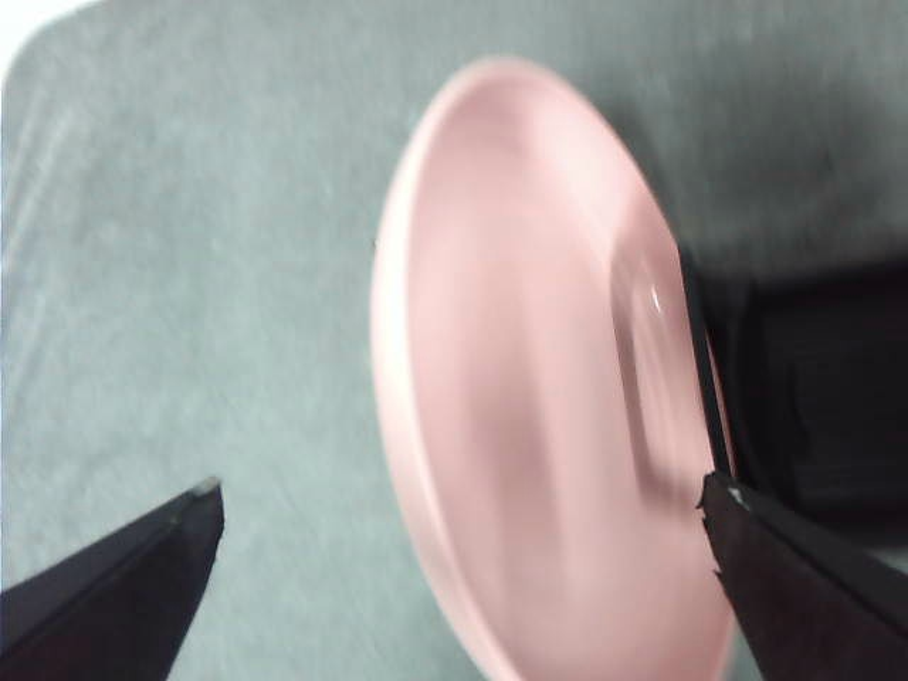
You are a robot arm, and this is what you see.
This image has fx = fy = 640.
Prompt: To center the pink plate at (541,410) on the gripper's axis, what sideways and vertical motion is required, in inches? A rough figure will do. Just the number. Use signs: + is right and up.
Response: 1, -1

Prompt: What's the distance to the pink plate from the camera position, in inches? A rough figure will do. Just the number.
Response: 8

